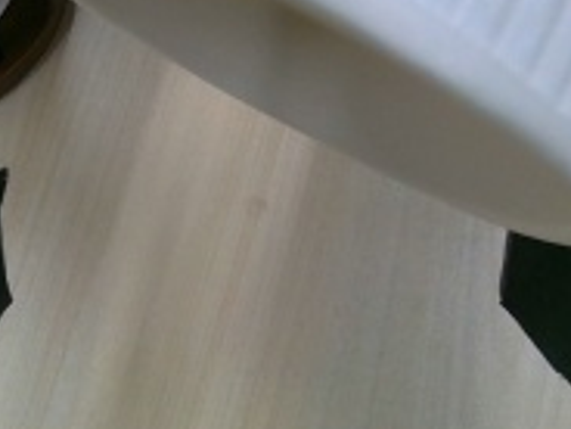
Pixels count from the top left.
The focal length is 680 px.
Input: Check whether the distance from the camera to the surface at (76,250) is below 300 millimetres.
[A] Yes [B] No
Output: A
Input: how far is it the surface at (302,268) to the surface at (175,312)
[A] 12 millimetres [B] 22 millimetres [C] 66 millimetres [D] 38 millimetres
Output: D
Input: Estimate depth: the surface at (491,396).
[A] 198 millimetres [B] 300 millimetres
Output: A
Input: Find the depth of the surface at (234,247).
[A] 88 millimetres [B] 424 millimetres [C] 193 millimetres [D] 40 millimetres
Output: C
Input: Give me the range from the camera to the surface at (212,334).
[A] 309 millimetres [B] 516 millimetres [C] 185 millimetres
Output: C
Input: camera to the surface at (302,268) distance pls
[A] 195 millimetres [B] 1969 millimetres [C] 422 millimetres [D] 911 millimetres
Output: A
Input: How far away does the surface at (175,312) sit from the point where this was shot?
[A] 184 millimetres [B] 355 millimetres
Output: A
